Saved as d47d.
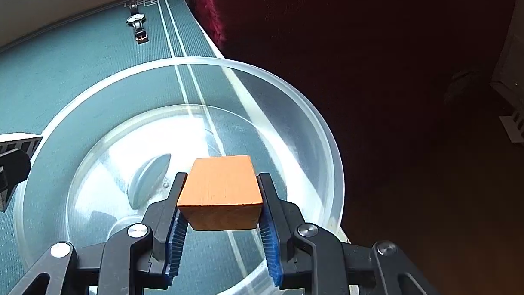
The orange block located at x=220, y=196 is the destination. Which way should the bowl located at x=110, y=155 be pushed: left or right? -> Right
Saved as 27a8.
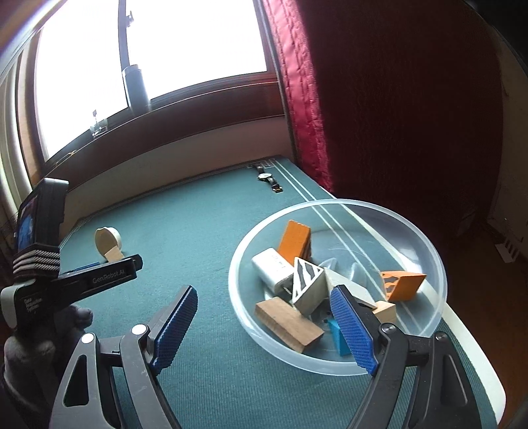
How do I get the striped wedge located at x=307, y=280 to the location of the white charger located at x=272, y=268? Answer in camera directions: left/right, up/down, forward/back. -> Left 0.030 m, up 0.007 m, forward 0.030 m
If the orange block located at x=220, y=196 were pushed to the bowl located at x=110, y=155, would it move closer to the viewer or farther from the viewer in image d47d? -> Farther
